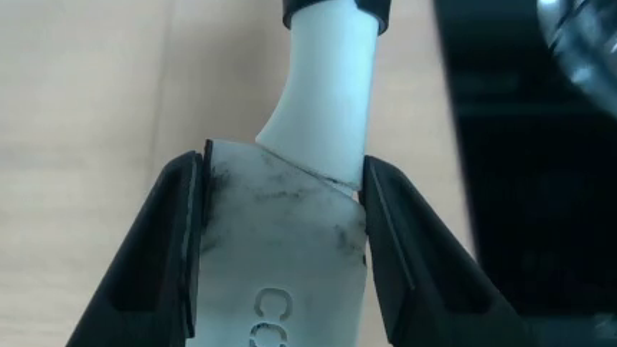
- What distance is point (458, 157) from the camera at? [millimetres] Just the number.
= 298
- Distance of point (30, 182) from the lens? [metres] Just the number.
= 0.287
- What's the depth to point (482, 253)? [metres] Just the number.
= 0.272
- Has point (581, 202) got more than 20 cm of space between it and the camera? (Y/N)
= Y
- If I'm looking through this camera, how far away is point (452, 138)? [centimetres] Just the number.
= 30.3
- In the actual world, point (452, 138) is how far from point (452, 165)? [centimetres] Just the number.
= 1.9
